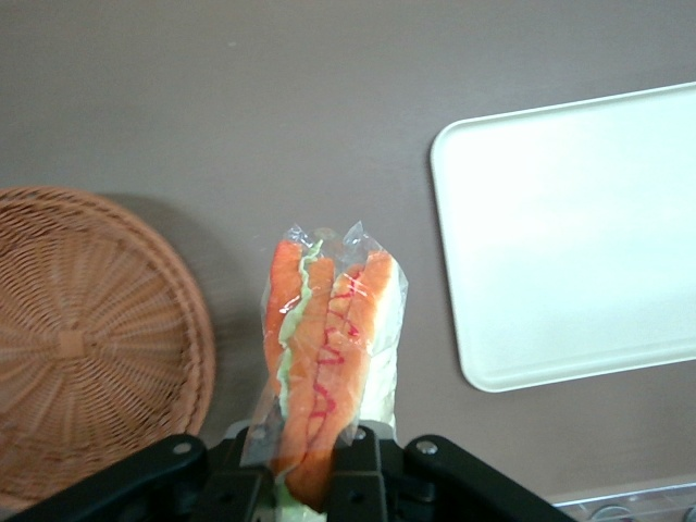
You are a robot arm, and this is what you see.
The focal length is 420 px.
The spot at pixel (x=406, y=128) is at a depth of 40.6 cm.
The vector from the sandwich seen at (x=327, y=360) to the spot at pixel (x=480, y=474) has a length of 5.0 cm.
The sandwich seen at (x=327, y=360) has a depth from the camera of 12.4 cm.
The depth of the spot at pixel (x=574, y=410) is 42.9 cm.
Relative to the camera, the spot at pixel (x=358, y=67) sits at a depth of 40.1 cm.
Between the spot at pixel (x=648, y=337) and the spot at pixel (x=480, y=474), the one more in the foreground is the spot at pixel (x=480, y=474).
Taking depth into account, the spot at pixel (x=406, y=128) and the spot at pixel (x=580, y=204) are 18.6 cm apart.
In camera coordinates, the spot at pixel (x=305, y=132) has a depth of 40.5 cm.
